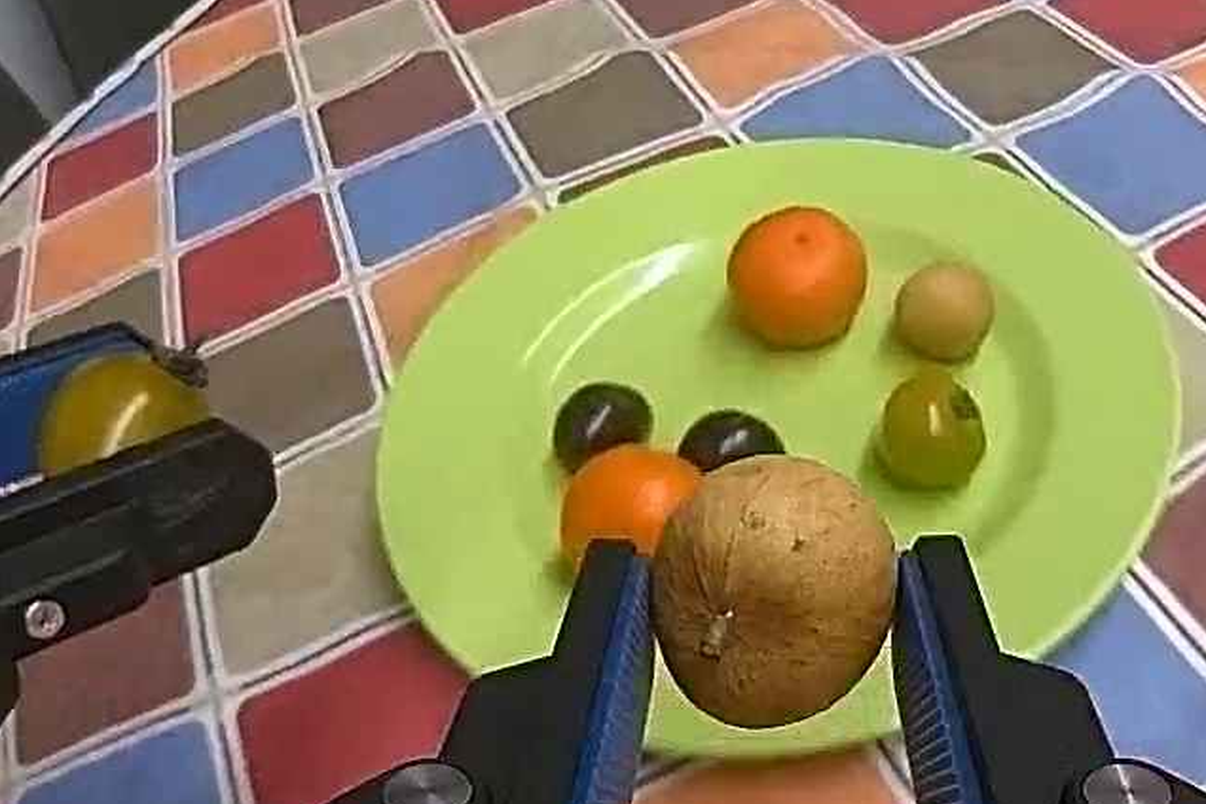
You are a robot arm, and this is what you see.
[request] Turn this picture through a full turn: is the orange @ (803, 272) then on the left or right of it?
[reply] right
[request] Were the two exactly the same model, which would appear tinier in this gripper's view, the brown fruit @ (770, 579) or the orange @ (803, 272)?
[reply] the orange
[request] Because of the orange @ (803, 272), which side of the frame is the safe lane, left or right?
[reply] left
